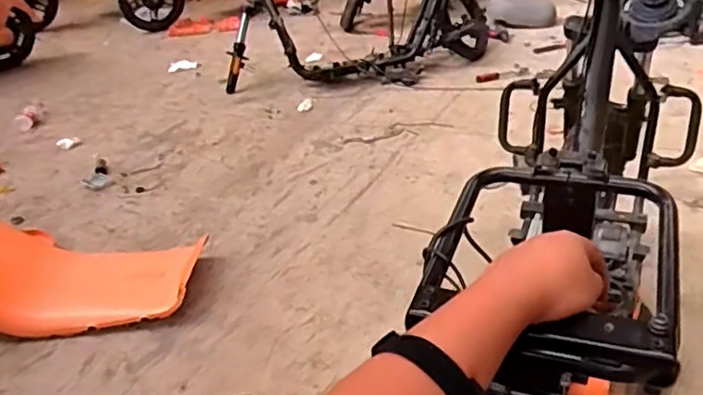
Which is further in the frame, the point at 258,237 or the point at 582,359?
the point at 258,237

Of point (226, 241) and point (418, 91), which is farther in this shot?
point (418, 91)

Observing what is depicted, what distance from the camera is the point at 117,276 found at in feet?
5.749

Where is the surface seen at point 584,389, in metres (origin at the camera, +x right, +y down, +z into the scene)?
(0.349, 0.288, 0.892)

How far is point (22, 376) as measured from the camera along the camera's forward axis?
142.7cm

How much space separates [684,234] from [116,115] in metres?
2.250

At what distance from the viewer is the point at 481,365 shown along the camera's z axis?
0.408 m

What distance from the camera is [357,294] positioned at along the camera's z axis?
1.605m

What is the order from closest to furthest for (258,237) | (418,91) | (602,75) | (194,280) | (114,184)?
(602,75), (194,280), (258,237), (114,184), (418,91)

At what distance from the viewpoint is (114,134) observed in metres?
2.616

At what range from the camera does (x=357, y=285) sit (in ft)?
5.365

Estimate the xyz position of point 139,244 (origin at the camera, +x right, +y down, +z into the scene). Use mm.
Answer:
(-624, 144, 1935)

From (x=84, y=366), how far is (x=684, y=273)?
4.855ft

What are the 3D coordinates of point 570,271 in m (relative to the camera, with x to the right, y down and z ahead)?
(0.170, 0.058, 0.465)

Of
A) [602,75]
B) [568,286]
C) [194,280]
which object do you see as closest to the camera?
[568,286]

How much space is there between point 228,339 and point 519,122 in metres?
1.184

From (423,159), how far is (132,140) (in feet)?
3.868

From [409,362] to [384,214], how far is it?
1569mm

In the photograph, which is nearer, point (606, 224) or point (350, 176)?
point (606, 224)

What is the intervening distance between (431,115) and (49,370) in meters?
1.745

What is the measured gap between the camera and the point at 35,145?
250.1 cm

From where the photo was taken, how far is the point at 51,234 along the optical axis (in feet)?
6.389

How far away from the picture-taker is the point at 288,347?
1434mm
